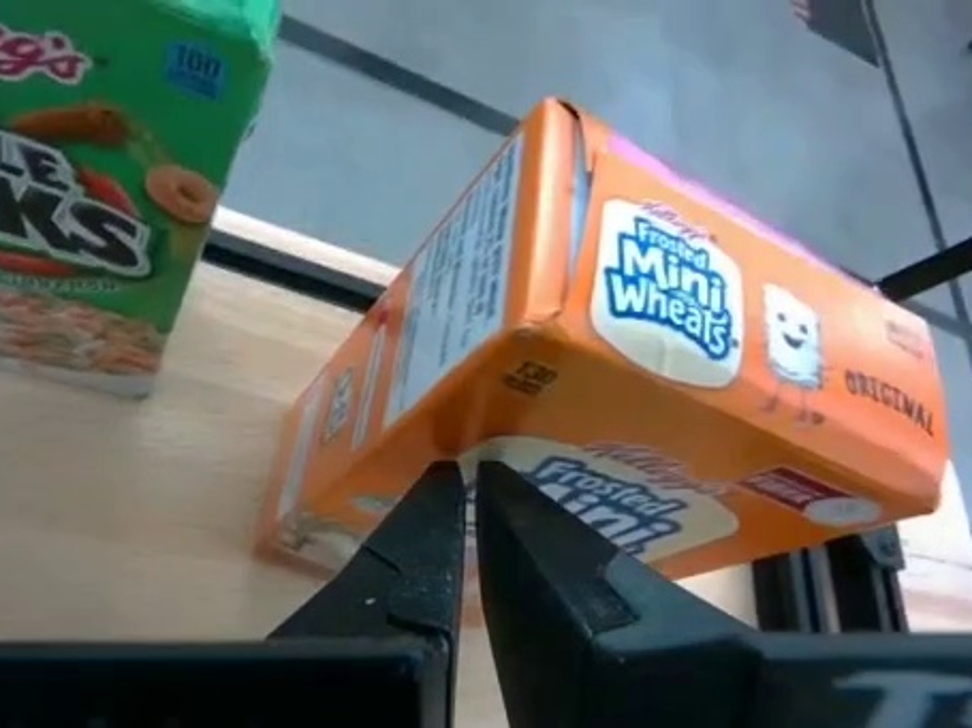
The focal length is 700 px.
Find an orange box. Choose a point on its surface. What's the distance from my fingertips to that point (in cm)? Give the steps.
Where the fingertips would meet: pixel (486, 496), depth ≈ 10.9 cm
Orange box: pixel (607, 340), depth ≈ 8.5 cm
Ahead = object depth - fingertip depth = 8.5 - 10.9 = -2.4 cm
Right of the fingertips ≈ 1.3 cm
Down from the fingertips ≈ -2.3 cm
Straight-line distance = √(ahead² + right² + down²) = √((-2.4)² + 1.3² + (-2.3)²) = 3.6 cm
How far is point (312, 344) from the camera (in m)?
0.204
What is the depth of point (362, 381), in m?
0.135
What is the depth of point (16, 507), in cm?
15.6
